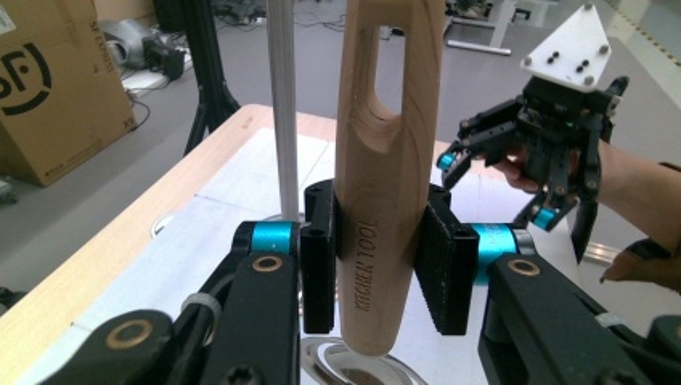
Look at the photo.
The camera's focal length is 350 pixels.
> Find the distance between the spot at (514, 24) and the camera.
341.4 centimeters
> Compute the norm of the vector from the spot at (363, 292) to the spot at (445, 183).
22.4 centimeters
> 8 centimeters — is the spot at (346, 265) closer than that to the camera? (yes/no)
no
